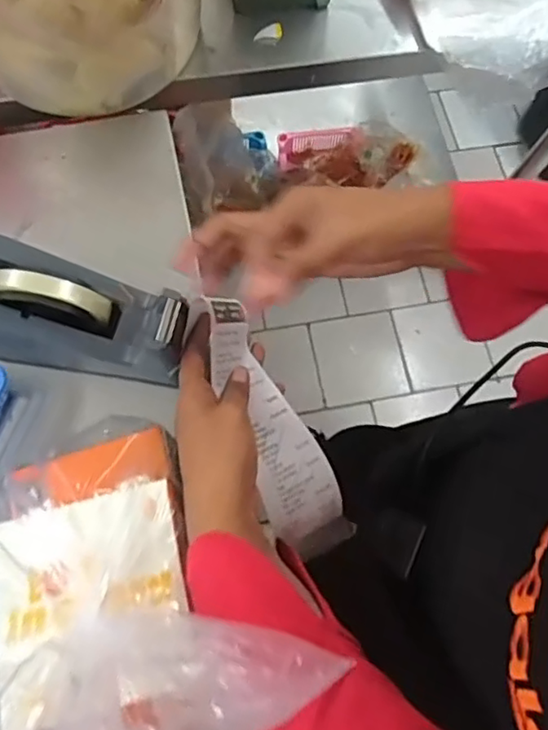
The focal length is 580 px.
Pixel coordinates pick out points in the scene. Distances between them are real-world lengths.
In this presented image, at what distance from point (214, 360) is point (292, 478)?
0.099 meters

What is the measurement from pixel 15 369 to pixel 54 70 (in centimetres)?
26.4

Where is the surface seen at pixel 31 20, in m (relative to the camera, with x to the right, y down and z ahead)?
(-0.188, -0.265, 0.403)

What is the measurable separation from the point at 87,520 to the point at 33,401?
0.177 m

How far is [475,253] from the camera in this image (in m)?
0.364

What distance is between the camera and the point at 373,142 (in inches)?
47.05

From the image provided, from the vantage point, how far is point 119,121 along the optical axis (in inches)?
21.69

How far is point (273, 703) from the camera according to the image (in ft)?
0.758

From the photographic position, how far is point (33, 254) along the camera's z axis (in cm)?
42.9

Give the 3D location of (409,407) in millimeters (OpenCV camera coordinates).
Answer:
(287, 79, 1289)

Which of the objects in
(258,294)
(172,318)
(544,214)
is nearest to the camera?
(258,294)

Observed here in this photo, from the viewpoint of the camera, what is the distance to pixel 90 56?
0.466m

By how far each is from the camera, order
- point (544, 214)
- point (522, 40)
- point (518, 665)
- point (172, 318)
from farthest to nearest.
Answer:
point (522, 40), point (172, 318), point (544, 214), point (518, 665)

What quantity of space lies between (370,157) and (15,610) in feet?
3.448

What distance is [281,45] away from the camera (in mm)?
583

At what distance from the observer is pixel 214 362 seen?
1.423 ft

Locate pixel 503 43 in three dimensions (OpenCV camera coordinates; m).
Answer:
(0.240, -0.336, 0.564)

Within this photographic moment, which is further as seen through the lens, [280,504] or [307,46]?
[307,46]

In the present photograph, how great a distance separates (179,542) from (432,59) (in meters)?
0.537

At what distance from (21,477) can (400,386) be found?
39.37 inches

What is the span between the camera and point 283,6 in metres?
0.576

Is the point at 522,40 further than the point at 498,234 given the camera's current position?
Yes
